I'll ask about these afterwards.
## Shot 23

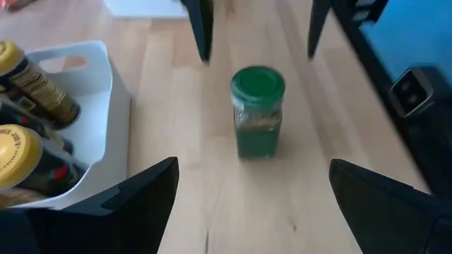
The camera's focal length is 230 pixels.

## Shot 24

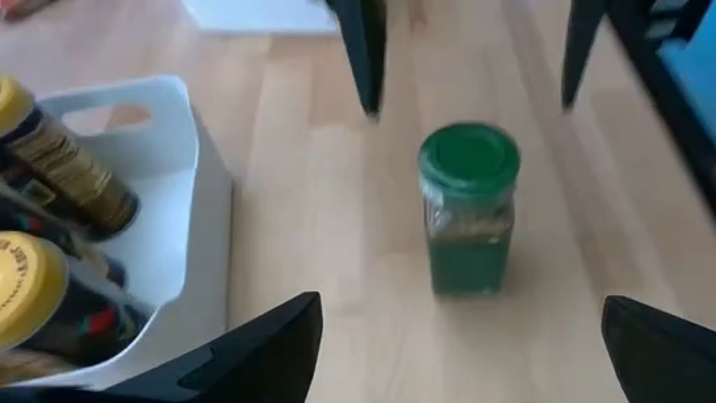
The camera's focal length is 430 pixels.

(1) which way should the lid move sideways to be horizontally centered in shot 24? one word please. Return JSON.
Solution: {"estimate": "right"}
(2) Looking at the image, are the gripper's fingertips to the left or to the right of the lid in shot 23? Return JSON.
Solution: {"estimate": "right"}
